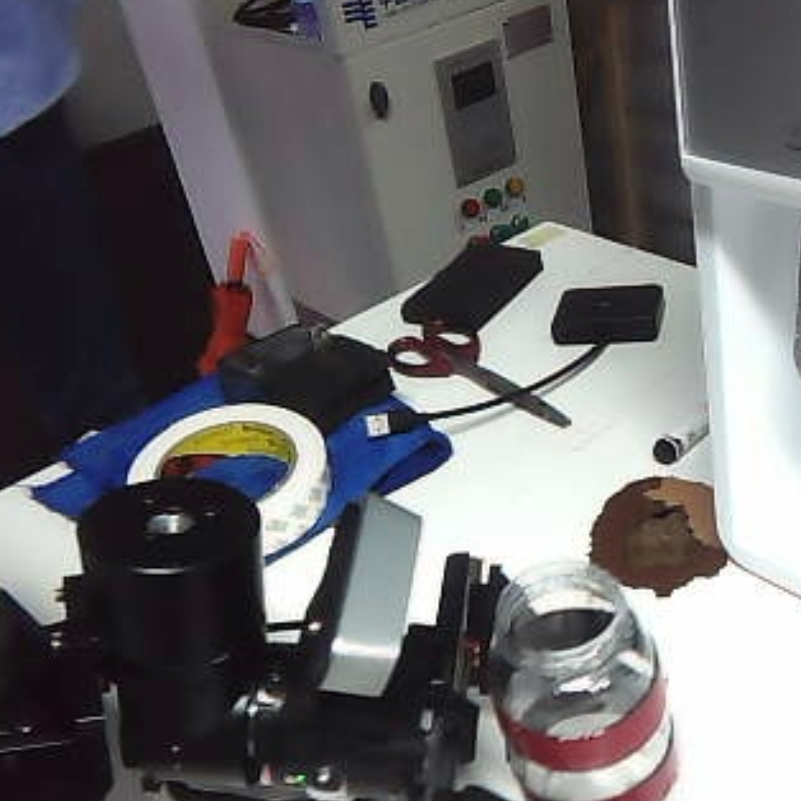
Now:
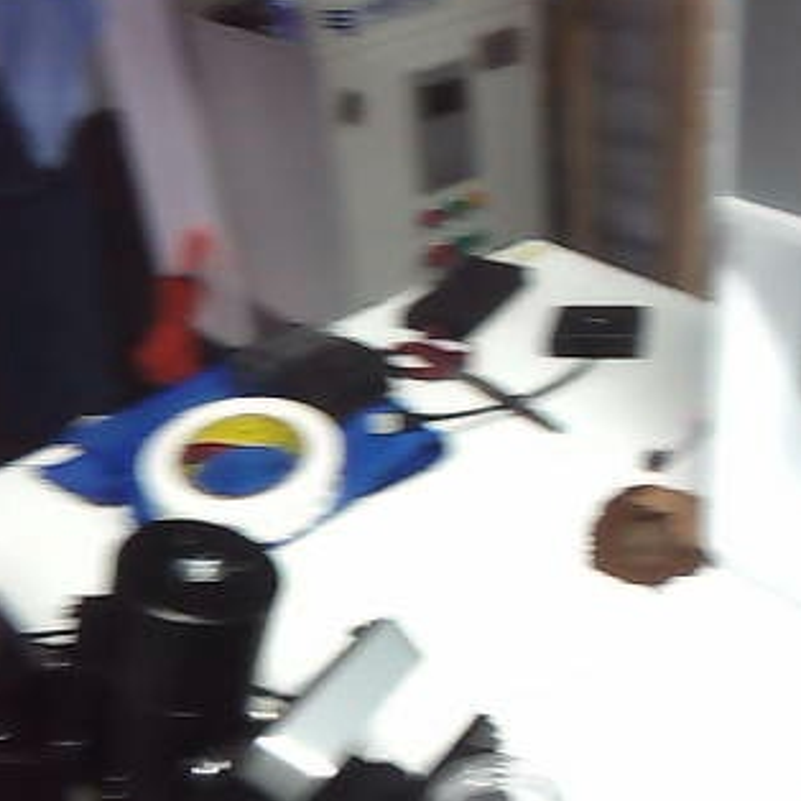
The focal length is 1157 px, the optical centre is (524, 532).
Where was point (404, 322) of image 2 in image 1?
[404, 317]
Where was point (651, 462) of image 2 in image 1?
[661, 453]
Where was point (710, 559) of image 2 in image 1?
[721, 557]
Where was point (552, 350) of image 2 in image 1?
[555, 337]
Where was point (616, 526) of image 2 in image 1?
[622, 525]
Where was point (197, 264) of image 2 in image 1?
[245, 270]
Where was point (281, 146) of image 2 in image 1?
[313, 146]
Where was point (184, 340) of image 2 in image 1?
[235, 349]
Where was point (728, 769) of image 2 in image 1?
[732, 796]
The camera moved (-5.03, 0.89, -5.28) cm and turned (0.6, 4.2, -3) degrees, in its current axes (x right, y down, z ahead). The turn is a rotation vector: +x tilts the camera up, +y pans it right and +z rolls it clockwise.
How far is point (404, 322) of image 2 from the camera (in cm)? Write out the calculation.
Match in image 1: (404, 317)
Lens distortion: small
Without the rotation = (404, 317) rotated by (-0.6, -4.2, 3) degrees = (329, 319)
Disparity in x = 329 - 404 = -75 px
Pixels from centre = 329 - 524 = -195 px
Depth = (focal length · move right - pixels from centre · move ahead) / disparity = (1157 · (-5.03) - (-195) · (-5.28)) / (-75) = (-5819.71 - 1029.6) / (-75) = -6849.31 / (-75) = 91.3 cm
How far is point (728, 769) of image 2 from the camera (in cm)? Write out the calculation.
Match in image 1: (732, 796)
Lens distortion: small
Without the rotation = (732, 796) rotated by (-0.6, -4.2, 3) degrees = (632, 814)
Disparity in x = 632 - 728 = -96 px
Pixels from centre = 632 - 524 = 108 px
Depth = (focal length · move right - pixels from centre · move ahead) / disparity = (1157 · (-5.03) - 108 · (-5.28)) / (-96) = (-5819.71 - (-570.24)) / (-96) = -5249.47 / (-96) = 54.7 cm
